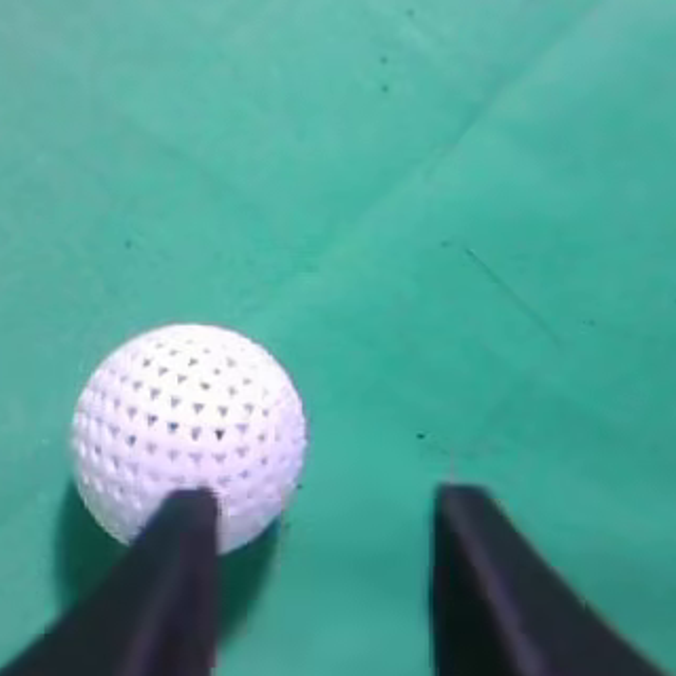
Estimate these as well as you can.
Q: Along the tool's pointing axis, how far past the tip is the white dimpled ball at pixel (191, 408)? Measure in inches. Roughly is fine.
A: About 2 in, forward only.
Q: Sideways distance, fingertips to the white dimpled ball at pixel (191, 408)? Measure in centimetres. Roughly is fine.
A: It's 2 cm to the left.
